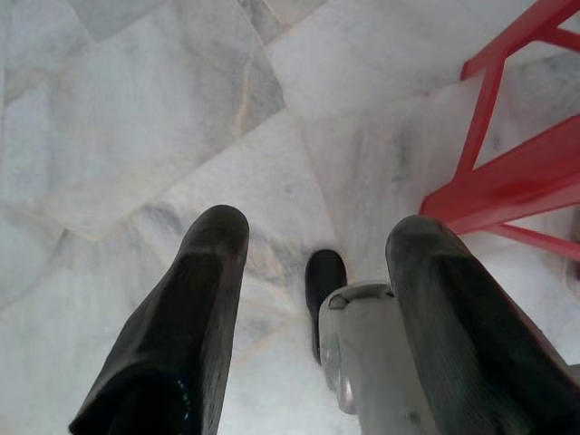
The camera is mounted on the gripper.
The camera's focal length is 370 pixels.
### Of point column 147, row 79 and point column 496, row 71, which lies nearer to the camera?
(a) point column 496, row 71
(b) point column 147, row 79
(a) point column 496, row 71

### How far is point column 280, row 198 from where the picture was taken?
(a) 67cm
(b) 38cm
(a) 67cm

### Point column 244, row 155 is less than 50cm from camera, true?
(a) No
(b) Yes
(a) No

